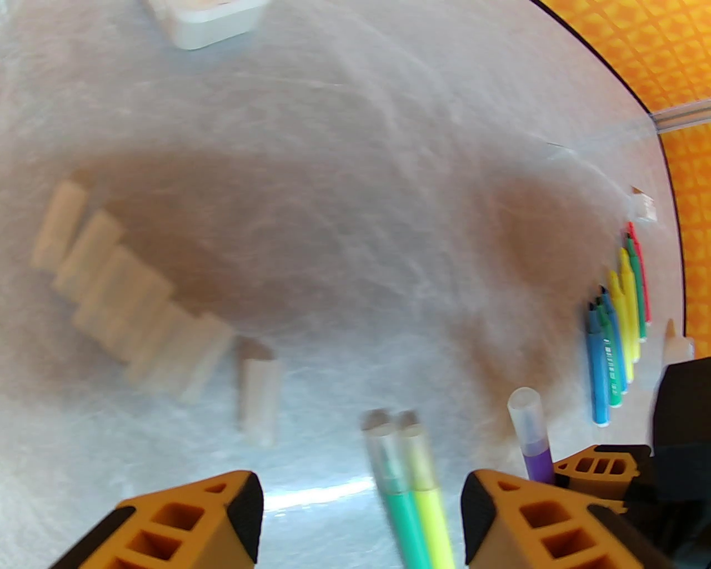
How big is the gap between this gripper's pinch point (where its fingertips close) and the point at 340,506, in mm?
97

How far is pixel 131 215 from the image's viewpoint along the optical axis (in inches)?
5.18

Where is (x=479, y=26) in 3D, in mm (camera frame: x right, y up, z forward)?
(106, 230, 234)

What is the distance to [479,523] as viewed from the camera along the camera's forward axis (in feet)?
0.238

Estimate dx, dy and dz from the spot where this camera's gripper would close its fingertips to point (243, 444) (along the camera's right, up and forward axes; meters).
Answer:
(-0.043, -0.018, 0.058)

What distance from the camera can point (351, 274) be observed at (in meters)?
0.175

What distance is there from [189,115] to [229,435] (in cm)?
14.4

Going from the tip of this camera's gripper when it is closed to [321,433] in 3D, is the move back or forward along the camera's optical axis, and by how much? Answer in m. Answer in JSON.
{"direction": "forward", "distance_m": 0.074}

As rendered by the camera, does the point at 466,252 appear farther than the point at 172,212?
Yes

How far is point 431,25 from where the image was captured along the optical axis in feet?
0.686

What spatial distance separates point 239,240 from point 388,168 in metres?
0.086

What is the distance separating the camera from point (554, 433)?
24.8 centimetres

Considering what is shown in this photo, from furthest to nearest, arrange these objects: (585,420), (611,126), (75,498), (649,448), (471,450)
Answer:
(611,126)
(585,420)
(471,450)
(649,448)
(75,498)

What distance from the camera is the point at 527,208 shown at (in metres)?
0.236

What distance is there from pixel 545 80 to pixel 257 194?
30.1 cm

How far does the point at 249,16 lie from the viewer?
0.453ft

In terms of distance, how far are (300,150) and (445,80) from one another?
122 millimetres

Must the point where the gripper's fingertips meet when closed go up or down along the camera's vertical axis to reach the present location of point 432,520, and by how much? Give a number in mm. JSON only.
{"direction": "down", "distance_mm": 78}

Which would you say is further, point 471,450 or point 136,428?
point 471,450

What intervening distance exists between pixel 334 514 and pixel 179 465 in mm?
81

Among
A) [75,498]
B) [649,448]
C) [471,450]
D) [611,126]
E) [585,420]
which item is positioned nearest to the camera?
[75,498]

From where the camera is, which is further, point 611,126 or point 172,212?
point 611,126

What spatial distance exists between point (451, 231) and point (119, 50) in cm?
21.0

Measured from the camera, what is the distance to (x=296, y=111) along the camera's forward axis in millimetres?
165

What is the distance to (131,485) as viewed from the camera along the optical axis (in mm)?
125

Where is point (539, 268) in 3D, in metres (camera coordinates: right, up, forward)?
(0.131, 0.021, 0.239)

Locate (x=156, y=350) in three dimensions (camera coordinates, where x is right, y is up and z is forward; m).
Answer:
(-0.079, -0.021, 0.134)
